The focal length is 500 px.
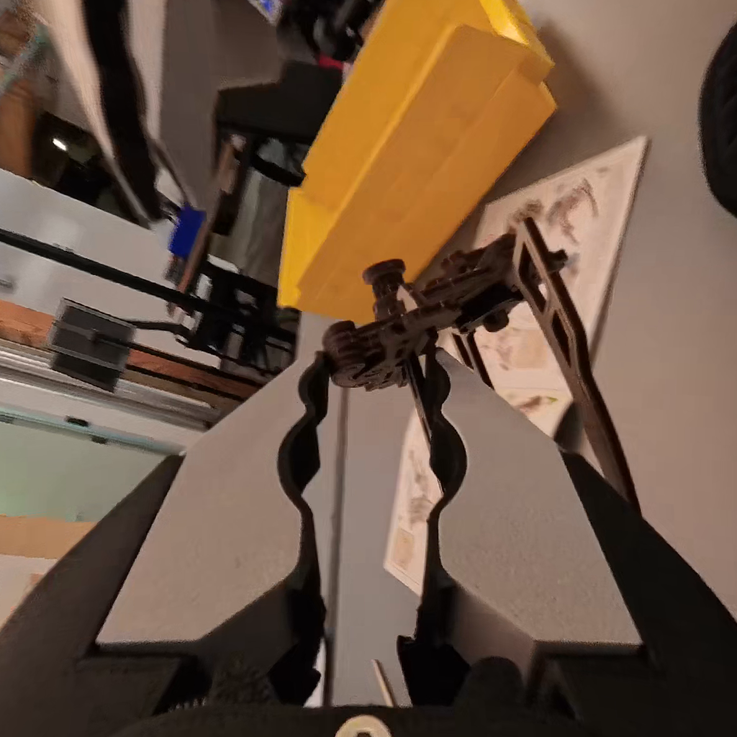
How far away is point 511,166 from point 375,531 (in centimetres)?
31.6

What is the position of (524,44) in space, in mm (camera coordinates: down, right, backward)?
(-212, 104, -341)

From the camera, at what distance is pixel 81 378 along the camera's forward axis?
2.370m

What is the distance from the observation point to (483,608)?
0.213 ft

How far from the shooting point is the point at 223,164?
2.648 metres

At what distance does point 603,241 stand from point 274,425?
0.854 ft

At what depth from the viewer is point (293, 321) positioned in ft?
11.487

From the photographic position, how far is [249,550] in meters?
0.075

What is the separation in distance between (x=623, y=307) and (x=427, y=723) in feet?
0.856

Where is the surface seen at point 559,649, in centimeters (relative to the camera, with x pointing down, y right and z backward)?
(3.5, 2.4, -6.0)

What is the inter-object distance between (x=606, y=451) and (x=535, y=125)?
0.346 meters

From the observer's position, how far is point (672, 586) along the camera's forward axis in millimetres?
67

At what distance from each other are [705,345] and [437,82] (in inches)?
9.76

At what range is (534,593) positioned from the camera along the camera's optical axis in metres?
0.067

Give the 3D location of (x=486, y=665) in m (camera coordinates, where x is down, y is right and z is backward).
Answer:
(0.036, 0.014, -0.058)

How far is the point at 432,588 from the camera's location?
7.1cm

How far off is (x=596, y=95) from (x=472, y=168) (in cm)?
9.6

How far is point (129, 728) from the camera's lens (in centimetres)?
5.1
